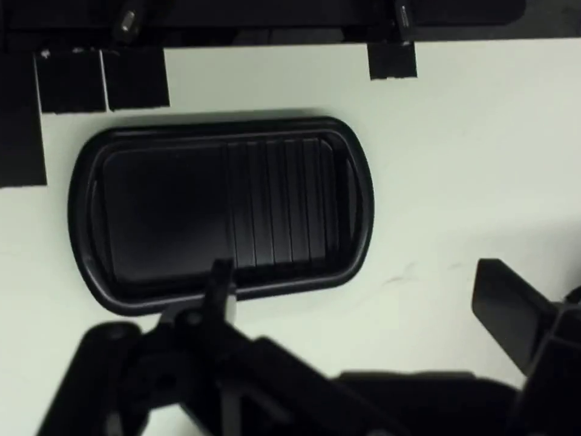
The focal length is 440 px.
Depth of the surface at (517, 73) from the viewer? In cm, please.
48.6 centimetres

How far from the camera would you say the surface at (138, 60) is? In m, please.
0.379 metres

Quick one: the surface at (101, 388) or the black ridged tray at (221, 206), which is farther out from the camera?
The black ridged tray at (221, 206)

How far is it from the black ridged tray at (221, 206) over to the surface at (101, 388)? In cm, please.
31.7 centimetres

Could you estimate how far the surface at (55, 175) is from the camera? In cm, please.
36.6 centimetres

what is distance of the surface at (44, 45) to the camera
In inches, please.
15.7 inches

